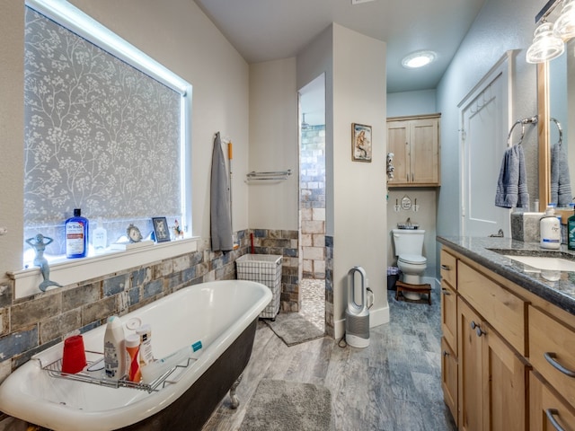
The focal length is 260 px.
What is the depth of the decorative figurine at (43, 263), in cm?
107.6
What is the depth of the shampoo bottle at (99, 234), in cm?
139.7
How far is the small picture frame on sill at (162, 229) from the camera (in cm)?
178.2
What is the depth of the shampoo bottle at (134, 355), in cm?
99.0
